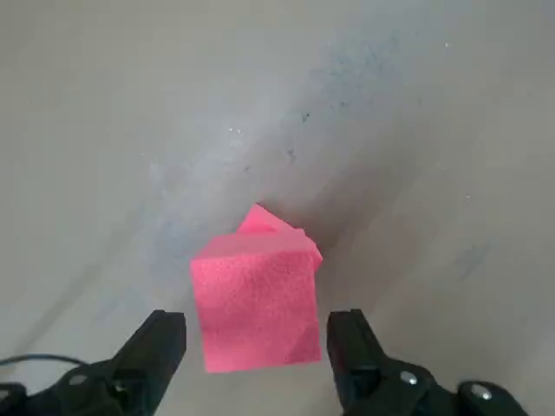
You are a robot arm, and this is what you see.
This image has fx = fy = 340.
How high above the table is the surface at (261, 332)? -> 0.121 meters
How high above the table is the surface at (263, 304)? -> 0.121 meters
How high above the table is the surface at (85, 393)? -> 0.199 meters
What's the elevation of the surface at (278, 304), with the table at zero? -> 0.121 meters
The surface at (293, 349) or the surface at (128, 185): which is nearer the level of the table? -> the surface at (128, 185)
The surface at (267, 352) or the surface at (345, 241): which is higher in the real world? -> the surface at (267, 352)
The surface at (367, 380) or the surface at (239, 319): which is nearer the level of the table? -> the surface at (239, 319)
